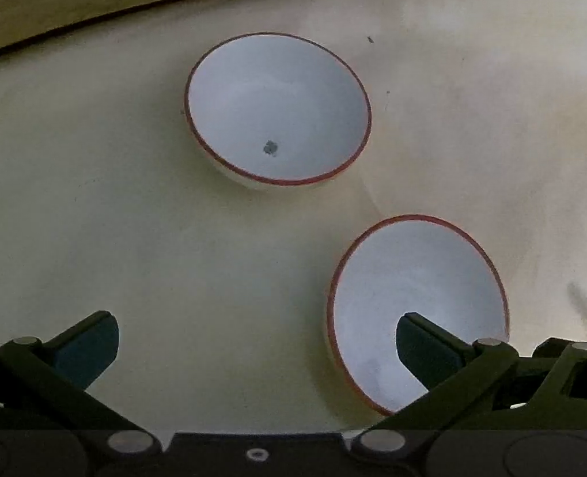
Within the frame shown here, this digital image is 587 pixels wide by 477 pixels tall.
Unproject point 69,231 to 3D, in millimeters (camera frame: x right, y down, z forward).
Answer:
(-99, -2, 174)

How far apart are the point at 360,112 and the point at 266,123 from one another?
48 mm

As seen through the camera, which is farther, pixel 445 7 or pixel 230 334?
pixel 445 7

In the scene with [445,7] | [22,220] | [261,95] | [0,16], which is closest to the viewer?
[0,16]

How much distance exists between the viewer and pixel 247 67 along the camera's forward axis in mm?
199

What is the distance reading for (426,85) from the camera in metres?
0.249

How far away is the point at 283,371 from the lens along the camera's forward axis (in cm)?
17.8

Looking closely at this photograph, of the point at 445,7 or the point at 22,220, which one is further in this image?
the point at 445,7

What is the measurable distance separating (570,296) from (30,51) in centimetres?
34.1

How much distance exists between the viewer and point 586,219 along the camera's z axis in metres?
0.249

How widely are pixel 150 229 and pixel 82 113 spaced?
2.84 inches

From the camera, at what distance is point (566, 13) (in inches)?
10.84

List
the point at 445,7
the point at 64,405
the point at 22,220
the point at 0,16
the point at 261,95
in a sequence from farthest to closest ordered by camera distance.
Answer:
the point at 445,7
the point at 261,95
the point at 22,220
the point at 0,16
the point at 64,405

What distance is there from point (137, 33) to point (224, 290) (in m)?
0.144

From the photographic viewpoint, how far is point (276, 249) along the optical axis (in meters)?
0.195

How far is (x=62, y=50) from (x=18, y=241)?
104 millimetres

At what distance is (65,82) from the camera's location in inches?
7.49

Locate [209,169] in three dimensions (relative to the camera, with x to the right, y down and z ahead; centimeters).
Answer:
(-3.9, -3.3, 19.9)

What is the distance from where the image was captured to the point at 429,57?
0.845 ft

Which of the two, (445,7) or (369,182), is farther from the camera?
(445,7)

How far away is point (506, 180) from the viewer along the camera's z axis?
0.787 feet

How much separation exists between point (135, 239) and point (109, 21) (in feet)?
0.401

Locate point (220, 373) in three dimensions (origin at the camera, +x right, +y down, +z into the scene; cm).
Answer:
(-2.9, 5.6, 17.1)
